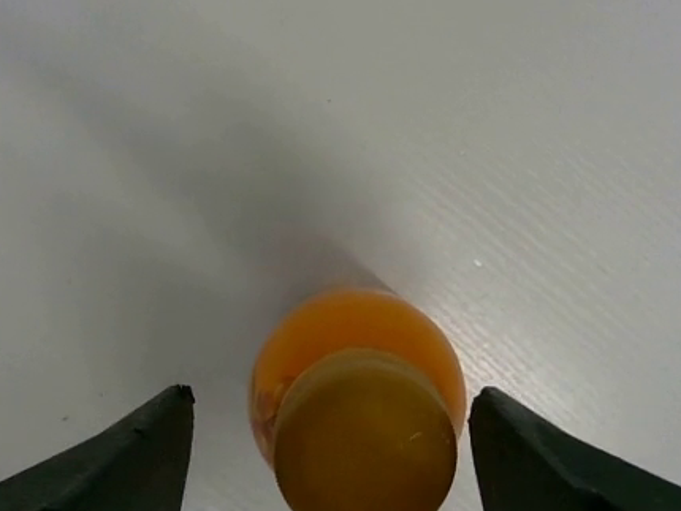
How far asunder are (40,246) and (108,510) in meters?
0.17

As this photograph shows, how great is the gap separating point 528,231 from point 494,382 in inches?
2.36

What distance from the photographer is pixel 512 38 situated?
242mm

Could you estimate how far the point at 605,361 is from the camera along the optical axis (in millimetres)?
242

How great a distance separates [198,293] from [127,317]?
29 mm

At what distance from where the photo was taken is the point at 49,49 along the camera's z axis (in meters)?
0.24

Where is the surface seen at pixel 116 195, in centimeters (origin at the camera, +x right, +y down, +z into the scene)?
(-8.5, -2.3, 24.0)

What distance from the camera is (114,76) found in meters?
0.24

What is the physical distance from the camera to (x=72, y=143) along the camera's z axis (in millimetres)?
240

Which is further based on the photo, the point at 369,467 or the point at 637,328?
the point at 637,328

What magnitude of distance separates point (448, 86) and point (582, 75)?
5.1cm

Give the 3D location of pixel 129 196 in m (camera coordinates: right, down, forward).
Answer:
(-0.081, -0.022, 0.240)

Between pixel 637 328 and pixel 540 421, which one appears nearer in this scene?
pixel 540 421

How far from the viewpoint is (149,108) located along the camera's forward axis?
0.24 m

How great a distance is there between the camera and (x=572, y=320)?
0.794 ft

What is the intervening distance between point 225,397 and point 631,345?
16.1cm

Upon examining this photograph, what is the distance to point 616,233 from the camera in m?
0.24

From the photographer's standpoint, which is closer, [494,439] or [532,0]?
[494,439]

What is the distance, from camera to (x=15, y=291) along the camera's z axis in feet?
0.78

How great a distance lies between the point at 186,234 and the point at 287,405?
0.13 metres

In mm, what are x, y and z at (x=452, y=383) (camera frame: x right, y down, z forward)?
(30, 35, 166)
